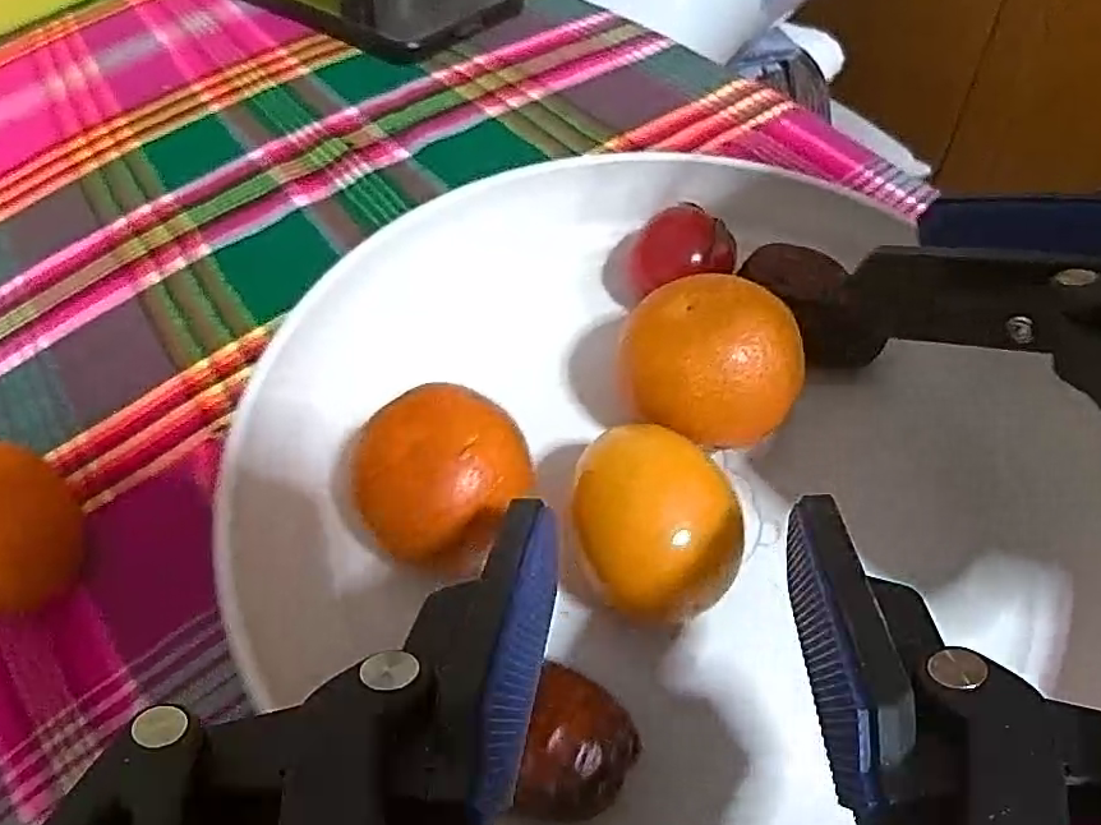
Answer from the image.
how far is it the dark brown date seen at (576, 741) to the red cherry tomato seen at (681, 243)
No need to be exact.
Roughly 119 millimetres in a straight line.
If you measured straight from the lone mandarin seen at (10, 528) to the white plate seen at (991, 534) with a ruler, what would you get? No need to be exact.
I get 212 millimetres.
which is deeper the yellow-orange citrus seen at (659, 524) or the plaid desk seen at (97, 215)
It's the plaid desk.
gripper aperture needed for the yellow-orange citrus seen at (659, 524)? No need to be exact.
Close to 30 millimetres.
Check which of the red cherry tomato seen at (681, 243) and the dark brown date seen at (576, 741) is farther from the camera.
The red cherry tomato is deeper.
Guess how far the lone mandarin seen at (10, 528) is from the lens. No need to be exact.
It's 109 millimetres away.
